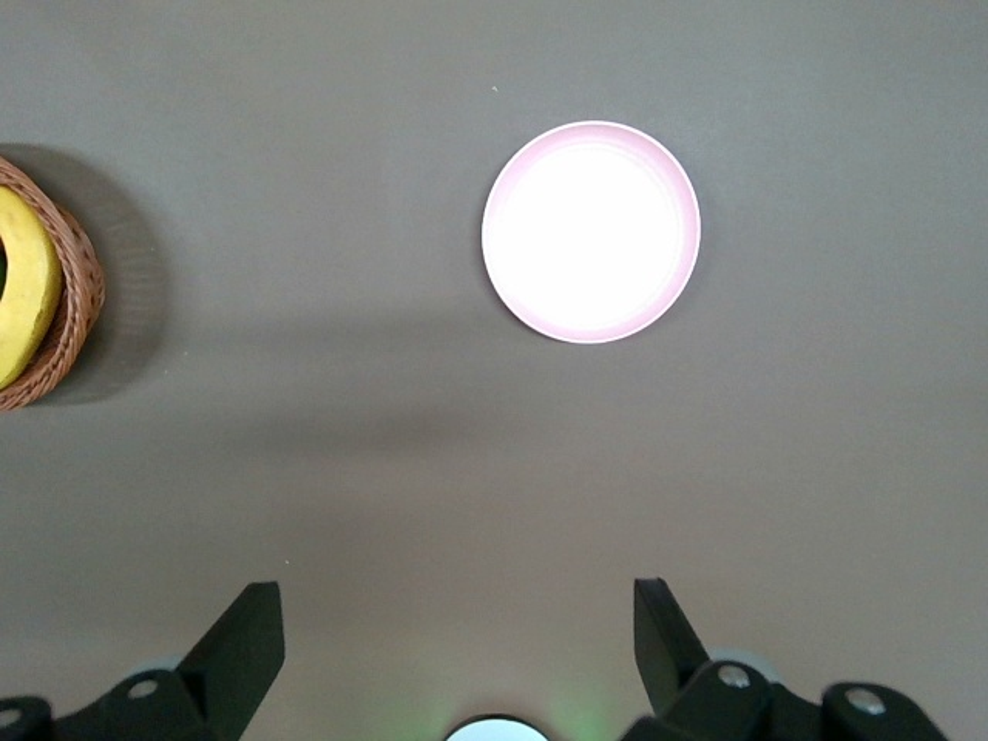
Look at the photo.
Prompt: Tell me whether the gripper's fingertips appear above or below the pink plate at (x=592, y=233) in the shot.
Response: The gripper's fingertips appear below the pink plate at (x=592, y=233) in the shot.

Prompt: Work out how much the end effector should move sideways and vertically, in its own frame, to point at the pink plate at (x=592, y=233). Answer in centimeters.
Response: It's 10.2 centimeters right and 14.3 centimeters up in the gripper's frame.

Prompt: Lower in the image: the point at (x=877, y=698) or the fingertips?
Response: The point at (x=877, y=698) is lower in the image.

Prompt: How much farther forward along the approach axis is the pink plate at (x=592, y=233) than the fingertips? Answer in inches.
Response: Something like 16.2 inches.

